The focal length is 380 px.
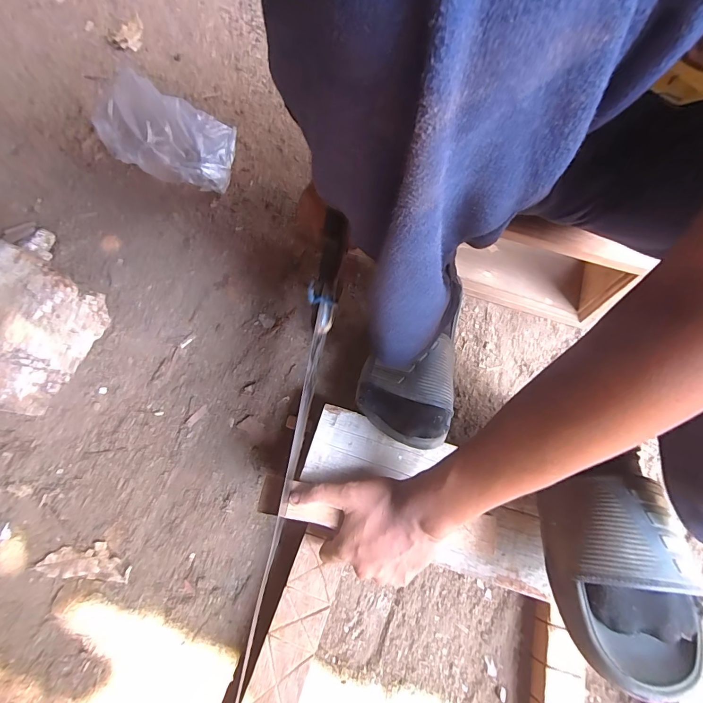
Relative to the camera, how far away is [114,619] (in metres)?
0.404

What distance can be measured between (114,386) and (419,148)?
0.527 m

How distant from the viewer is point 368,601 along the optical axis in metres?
0.418

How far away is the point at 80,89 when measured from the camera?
2.526ft

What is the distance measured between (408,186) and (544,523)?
33.4 centimetres

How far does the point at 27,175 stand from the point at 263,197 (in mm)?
424

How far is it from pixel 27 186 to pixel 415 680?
925 mm

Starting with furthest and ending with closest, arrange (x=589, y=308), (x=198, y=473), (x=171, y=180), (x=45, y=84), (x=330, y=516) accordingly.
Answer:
1. (x=45, y=84)
2. (x=171, y=180)
3. (x=589, y=308)
4. (x=198, y=473)
5. (x=330, y=516)

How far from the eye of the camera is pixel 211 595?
1.362 ft

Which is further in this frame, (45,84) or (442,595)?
(45,84)

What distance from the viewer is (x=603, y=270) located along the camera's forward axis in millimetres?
472

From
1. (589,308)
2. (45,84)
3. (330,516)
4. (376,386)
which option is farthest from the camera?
(45,84)

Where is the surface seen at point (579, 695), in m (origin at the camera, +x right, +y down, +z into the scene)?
(0.222, 0.335, 0.368)

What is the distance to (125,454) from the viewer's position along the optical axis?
467 millimetres

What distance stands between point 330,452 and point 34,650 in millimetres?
364

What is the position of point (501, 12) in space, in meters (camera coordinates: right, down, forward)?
(0.031, -0.070, 0.078)

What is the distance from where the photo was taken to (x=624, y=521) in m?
0.287

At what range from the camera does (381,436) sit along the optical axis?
1.292 feet

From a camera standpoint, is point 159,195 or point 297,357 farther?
point 159,195

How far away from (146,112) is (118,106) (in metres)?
0.039

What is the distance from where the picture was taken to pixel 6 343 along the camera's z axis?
250 millimetres

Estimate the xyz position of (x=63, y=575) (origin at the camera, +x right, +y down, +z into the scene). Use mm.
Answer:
(-314, 243, 411)

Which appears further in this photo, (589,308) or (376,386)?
(589,308)
